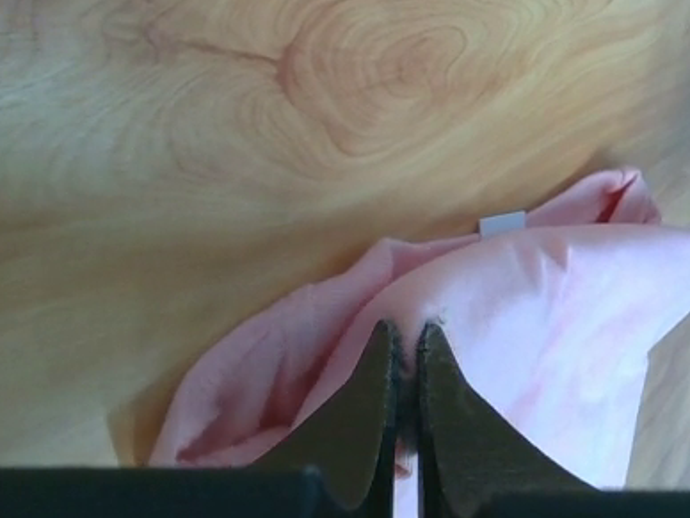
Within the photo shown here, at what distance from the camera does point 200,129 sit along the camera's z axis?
13.2cm

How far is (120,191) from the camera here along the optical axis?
125mm

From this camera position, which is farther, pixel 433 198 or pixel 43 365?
pixel 433 198

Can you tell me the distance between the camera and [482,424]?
3.63 inches

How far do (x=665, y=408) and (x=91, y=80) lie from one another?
505mm

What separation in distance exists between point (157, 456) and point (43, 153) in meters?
0.07

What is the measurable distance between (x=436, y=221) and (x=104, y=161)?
0.10 metres

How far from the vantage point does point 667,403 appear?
50.6cm

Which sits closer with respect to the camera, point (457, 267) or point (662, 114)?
point (457, 267)

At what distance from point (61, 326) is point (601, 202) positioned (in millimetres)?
206

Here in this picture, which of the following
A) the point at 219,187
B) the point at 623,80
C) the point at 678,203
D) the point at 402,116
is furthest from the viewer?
the point at 678,203

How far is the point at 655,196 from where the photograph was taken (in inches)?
13.07

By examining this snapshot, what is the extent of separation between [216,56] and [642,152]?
23.3 cm

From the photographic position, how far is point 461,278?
180mm

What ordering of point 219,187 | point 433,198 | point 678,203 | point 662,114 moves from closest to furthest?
point 219,187, point 433,198, point 662,114, point 678,203

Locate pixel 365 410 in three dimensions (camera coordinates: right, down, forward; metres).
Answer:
(0.003, 0.021, 0.098)

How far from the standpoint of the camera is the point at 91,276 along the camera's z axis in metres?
0.13

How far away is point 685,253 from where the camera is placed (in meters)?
0.26

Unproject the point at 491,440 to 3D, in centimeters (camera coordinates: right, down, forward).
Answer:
(1.9, 2.3, 8.6)

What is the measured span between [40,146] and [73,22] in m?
0.02

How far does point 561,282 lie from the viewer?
0.700 feet

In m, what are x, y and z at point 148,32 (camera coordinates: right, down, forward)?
(-0.033, -0.038, 0.118)

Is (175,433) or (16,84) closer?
(16,84)
